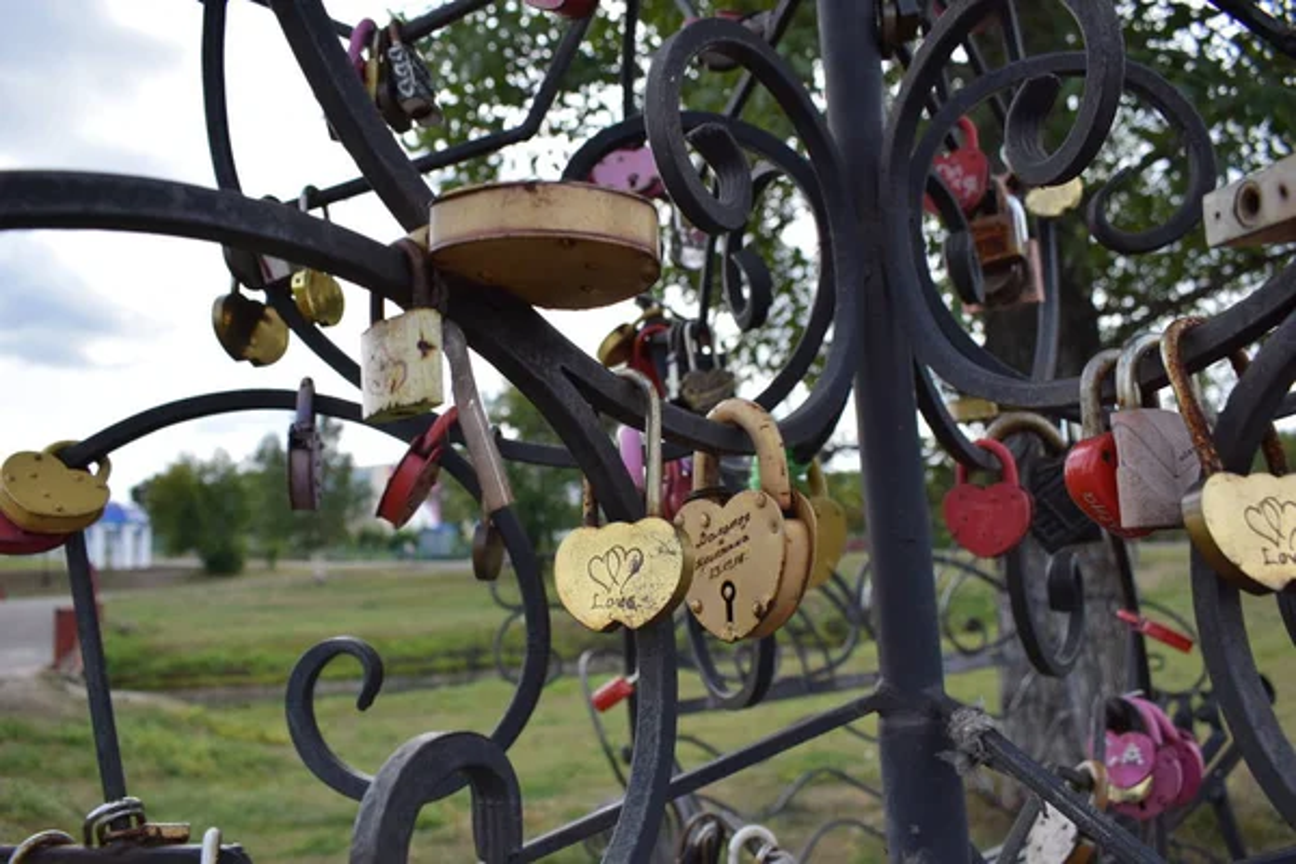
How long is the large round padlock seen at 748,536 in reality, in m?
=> It's about 0.088 meters long.
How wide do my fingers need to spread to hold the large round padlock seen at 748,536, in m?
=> My estimate is 0.051 meters.
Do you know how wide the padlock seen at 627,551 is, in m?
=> Somewhere near 0.045 meters.
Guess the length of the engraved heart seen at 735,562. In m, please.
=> Estimated 0.055 meters.
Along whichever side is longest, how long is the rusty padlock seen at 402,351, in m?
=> Roughly 0.059 meters.
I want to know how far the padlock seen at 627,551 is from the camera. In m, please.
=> Its depth is about 0.672 meters.
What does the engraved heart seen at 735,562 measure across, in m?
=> Looks like 0.032 meters.
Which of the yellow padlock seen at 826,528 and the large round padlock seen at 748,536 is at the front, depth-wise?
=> The large round padlock is nearer.
